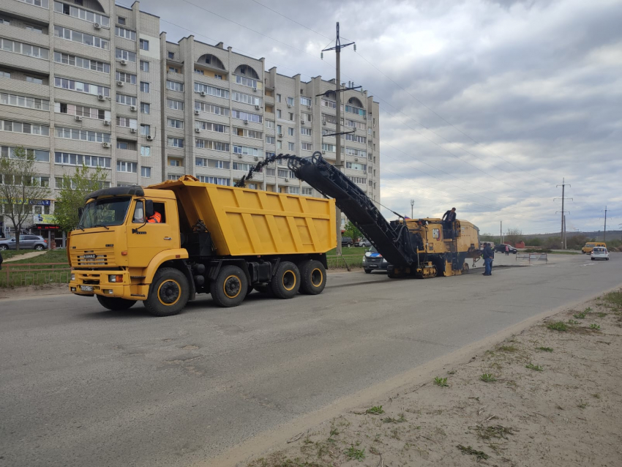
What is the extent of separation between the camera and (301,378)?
5.21 meters

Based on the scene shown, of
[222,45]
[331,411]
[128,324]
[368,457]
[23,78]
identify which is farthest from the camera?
[222,45]

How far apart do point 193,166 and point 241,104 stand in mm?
11881

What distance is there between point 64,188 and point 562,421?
126 ft

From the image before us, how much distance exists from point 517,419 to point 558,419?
1.20ft

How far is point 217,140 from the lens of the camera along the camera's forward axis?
58.4 metres

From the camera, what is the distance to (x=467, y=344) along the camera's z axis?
697 cm

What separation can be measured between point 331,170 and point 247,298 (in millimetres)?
5383

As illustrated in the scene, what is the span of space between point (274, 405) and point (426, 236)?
16243mm

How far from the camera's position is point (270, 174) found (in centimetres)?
6525

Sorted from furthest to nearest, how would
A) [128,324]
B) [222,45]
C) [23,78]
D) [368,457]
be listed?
[222,45] > [23,78] > [128,324] > [368,457]

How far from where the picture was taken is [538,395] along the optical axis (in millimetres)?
4441

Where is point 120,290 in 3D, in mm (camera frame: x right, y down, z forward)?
(-3847, 1159, 8766)

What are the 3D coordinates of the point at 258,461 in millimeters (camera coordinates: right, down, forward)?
(-383, 1667, 3178)

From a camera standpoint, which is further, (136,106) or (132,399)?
(136,106)

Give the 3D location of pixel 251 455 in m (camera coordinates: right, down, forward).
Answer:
(-0.46, 1.70, 3.32)

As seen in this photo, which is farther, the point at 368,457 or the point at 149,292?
the point at 149,292

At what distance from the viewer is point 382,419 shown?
3.88 metres

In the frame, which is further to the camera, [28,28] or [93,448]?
[28,28]

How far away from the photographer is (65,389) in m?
4.75

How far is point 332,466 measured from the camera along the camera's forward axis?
3.06m

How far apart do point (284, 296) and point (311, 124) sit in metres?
65.1

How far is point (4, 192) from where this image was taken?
3025cm
